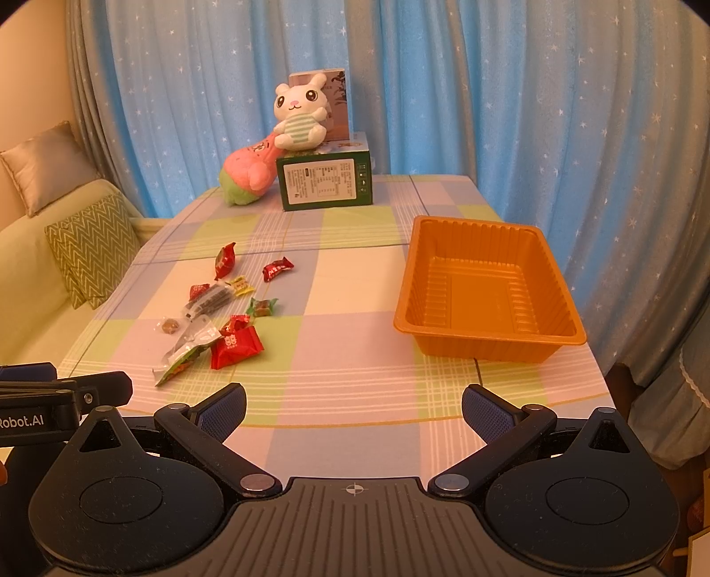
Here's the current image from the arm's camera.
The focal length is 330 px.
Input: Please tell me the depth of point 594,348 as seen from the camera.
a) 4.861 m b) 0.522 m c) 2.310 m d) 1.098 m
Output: d
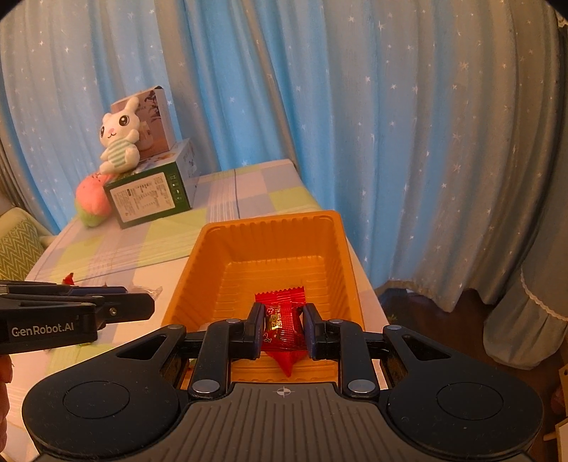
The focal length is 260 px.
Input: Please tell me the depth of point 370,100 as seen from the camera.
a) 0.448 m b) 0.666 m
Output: b
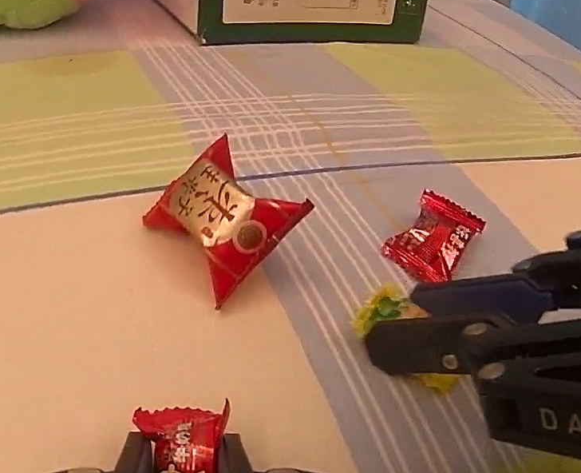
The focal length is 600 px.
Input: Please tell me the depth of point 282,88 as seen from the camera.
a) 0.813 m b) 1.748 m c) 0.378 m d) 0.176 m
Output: c
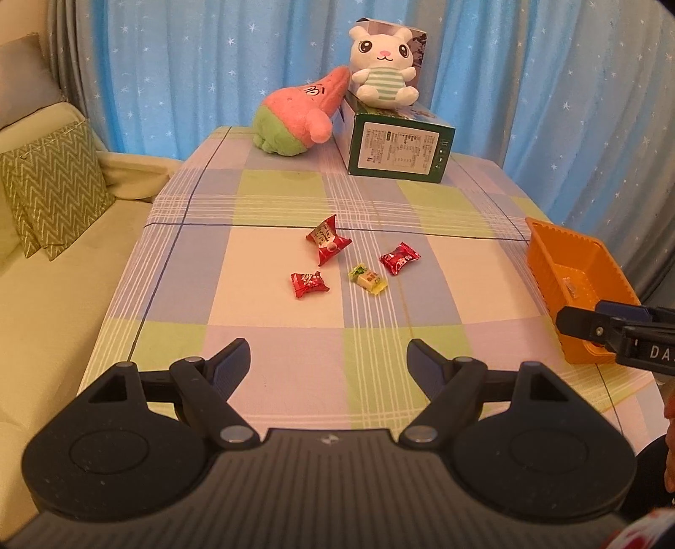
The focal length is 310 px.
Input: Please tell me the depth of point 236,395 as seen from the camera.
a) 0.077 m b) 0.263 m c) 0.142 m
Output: b
